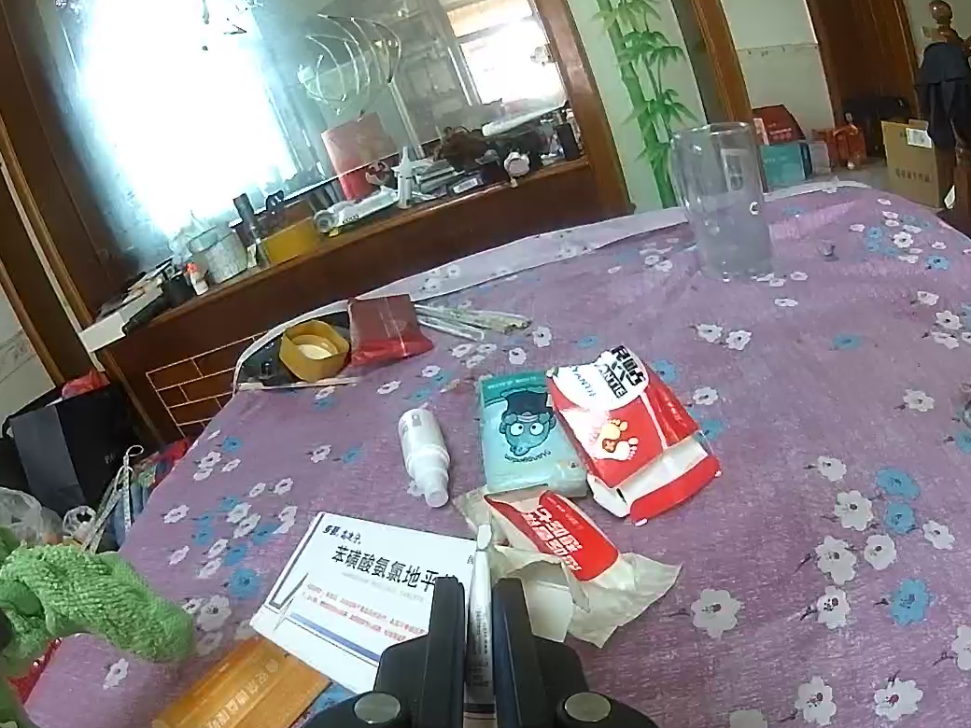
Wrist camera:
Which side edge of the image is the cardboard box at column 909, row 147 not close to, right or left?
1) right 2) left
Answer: 2) left
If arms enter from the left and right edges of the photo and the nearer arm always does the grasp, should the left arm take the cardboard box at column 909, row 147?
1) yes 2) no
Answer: 2) no
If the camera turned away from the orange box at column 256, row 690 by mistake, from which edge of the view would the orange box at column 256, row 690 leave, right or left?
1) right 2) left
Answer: 2) left
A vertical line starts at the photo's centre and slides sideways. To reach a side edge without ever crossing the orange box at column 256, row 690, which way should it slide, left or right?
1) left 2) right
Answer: 2) right
